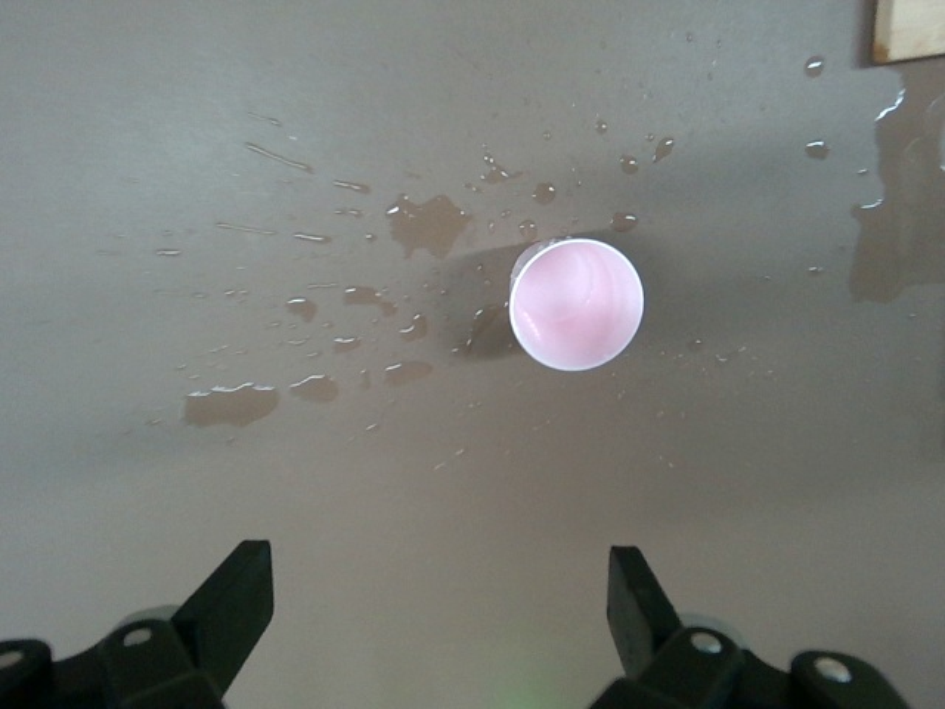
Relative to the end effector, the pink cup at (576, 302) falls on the right.
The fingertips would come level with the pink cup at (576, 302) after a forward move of 24.4 centimetres.
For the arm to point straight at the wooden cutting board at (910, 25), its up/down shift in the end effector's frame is 25.1 centimetres up.
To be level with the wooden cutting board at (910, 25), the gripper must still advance 21.0 centimetres.
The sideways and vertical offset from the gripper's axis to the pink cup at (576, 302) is 7.9 centimetres right and 8.2 centimetres up.
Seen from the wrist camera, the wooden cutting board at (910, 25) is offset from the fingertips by 27.6 centimetres right.
